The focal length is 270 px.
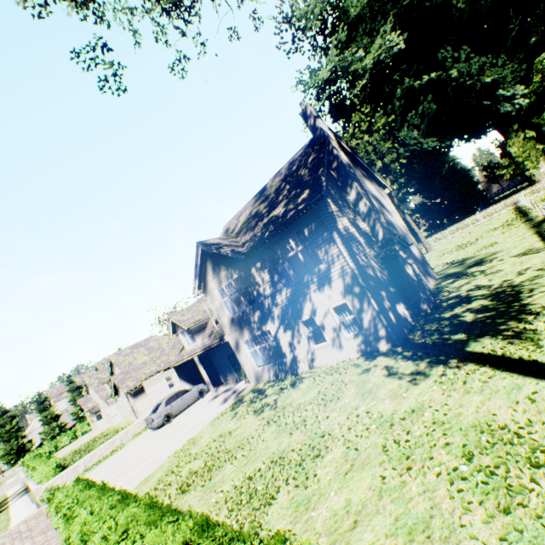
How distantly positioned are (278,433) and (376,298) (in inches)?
252

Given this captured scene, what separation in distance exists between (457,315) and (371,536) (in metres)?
8.98

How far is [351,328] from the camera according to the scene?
40.8ft

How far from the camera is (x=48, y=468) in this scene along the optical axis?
19078 mm

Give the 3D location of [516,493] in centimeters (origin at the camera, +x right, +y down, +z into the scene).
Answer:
(345, 313, 386)

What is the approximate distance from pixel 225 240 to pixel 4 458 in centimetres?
6643

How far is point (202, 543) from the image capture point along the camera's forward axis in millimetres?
3570

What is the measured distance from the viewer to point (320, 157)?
43.3ft

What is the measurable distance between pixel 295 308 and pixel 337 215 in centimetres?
497

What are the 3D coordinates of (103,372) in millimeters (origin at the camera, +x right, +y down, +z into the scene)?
(-22971, 13597, 37031)

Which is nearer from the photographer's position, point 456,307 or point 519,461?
point 519,461

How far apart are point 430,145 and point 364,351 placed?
2993cm

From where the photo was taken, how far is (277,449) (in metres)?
8.42

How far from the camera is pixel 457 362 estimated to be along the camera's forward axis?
7711mm

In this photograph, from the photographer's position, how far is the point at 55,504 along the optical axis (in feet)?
28.7

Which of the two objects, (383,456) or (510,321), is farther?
(510,321)

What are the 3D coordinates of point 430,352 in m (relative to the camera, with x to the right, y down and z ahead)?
(5.29, 2.66, 9.12)

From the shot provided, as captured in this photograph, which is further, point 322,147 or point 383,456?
point 322,147

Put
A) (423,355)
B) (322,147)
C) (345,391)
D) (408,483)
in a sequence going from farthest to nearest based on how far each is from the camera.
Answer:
(322,147), (345,391), (423,355), (408,483)

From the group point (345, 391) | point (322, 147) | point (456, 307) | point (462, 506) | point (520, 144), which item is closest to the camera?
point (462, 506)

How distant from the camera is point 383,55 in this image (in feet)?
92.7

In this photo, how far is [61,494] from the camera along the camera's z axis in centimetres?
900

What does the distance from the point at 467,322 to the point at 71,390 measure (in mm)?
74349
